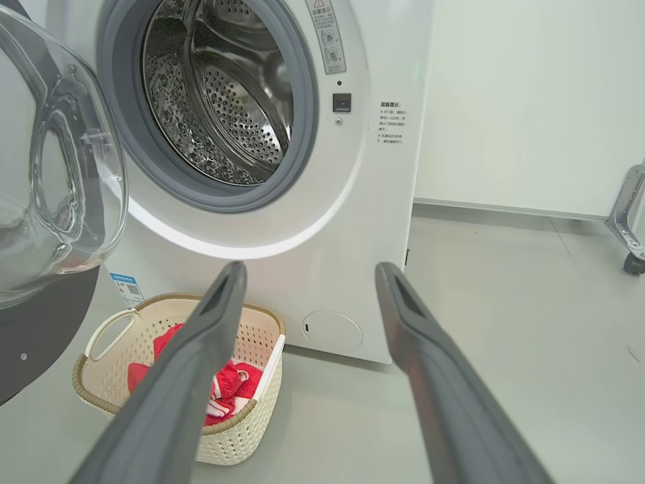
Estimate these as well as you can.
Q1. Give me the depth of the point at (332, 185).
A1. Depth: 17 inches.

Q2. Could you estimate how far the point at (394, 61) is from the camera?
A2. That's 13 inches.

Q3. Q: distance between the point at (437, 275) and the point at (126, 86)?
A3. approx 29 inches

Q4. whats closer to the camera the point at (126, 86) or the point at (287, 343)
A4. The point at (126, 86).

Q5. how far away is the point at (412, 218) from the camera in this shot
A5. That's 42 inches.

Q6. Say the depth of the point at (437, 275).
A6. I'd estimate 33 inches.

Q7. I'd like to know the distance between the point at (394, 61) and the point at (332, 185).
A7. Approximately 6 inches.

